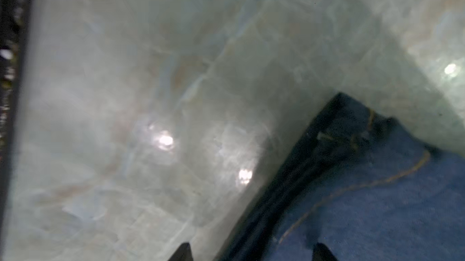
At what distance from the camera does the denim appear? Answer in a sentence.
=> The denim is at a depth of 11.5 centimeters.
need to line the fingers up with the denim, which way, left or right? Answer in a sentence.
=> In the photo, the denim is found to the right of the gripper.
